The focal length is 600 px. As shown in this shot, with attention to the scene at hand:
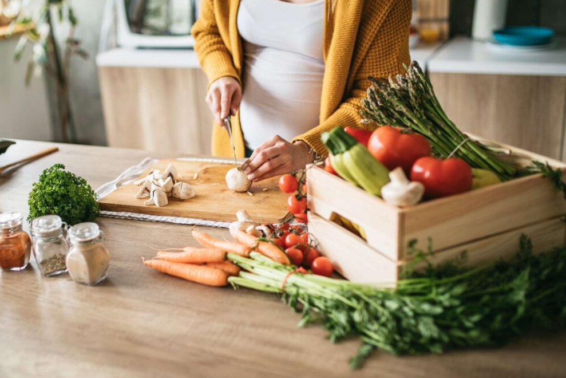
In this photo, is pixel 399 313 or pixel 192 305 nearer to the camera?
pixel 399 313

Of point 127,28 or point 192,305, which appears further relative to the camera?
point 127,28

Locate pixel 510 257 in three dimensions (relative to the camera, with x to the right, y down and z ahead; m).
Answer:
(0.41, 0.12, 1.07)

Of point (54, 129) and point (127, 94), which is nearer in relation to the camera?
point (127, 94)

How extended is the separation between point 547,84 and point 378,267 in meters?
1.94

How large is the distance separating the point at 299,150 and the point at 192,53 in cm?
192

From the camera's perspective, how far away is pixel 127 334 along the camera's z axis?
101 cm

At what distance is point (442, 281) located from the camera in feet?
3.09

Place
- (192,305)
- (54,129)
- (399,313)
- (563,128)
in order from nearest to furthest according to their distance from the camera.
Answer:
(399,313), (192,305), (563,128), (54,129)

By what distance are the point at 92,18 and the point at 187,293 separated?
3.17 metres

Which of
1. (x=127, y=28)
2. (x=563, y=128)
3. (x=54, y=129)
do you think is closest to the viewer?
(x=563, y=128)

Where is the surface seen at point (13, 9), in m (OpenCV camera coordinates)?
(-1.73, -1.15, 3.81)

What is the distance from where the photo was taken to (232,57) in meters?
2.00

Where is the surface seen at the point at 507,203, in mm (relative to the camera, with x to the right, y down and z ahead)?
(387, 24, 1026)

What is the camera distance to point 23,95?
12.8ft

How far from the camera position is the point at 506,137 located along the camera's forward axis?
9.05ft

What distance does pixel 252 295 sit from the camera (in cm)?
111

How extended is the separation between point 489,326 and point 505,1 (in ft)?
8.16

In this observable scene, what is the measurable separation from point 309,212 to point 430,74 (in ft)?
5.69

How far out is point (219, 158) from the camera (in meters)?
1.89

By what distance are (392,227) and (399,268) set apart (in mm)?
71

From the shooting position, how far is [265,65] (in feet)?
6.32

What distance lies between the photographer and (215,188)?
1.63m
